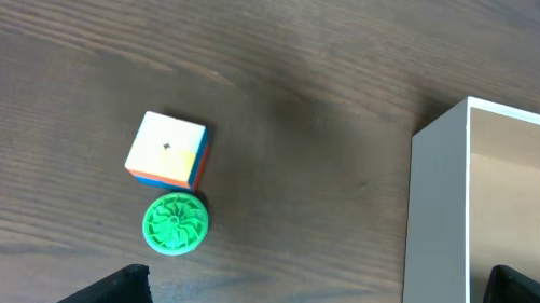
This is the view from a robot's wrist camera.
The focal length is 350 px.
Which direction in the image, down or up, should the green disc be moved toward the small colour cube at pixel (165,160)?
Up
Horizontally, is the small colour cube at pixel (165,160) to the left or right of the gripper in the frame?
Left
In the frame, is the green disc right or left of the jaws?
Left
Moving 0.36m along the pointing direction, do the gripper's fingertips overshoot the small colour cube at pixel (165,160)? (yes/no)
Yes
